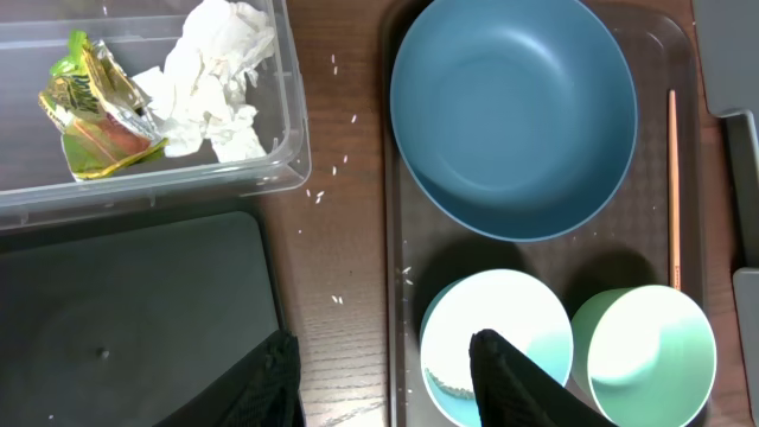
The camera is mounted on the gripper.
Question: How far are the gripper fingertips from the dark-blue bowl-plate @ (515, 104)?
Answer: 0.296 m

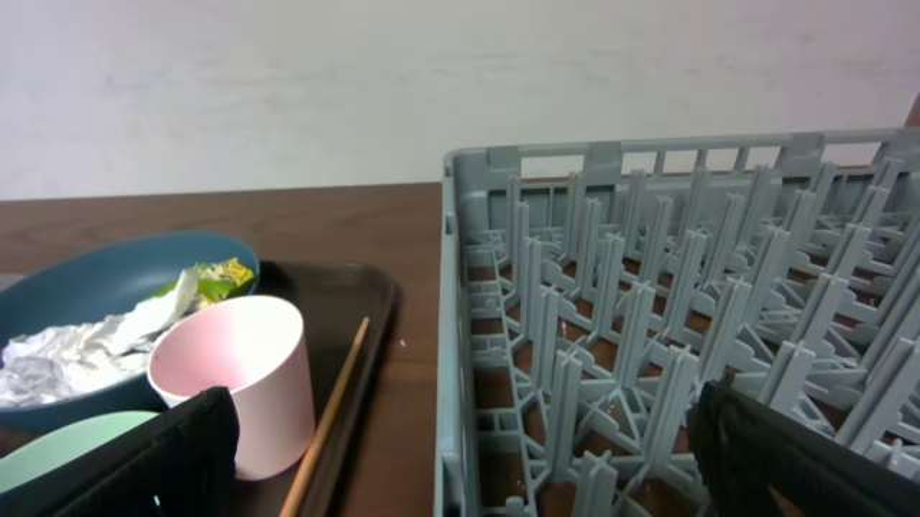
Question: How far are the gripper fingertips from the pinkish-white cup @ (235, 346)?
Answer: 0.222 m

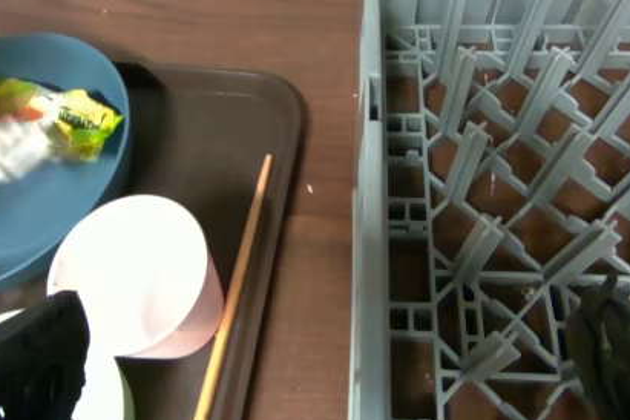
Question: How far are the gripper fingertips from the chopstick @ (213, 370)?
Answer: 0.218 m

